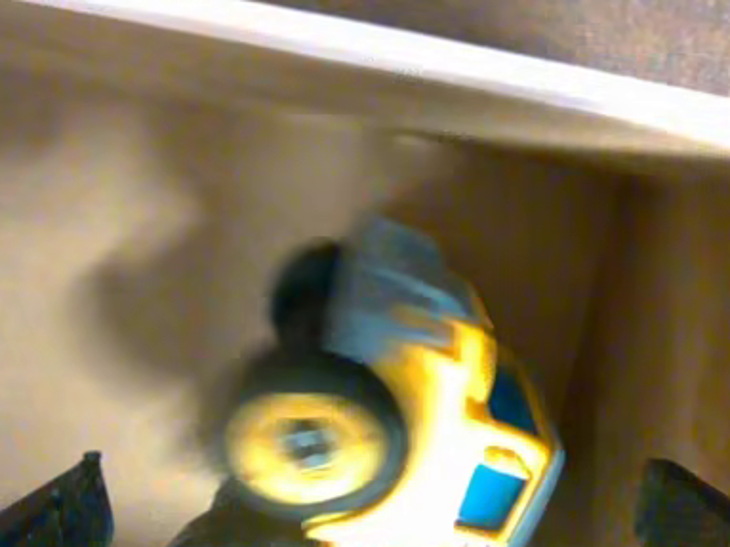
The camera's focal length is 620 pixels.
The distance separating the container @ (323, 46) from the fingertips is 6.5 cm.
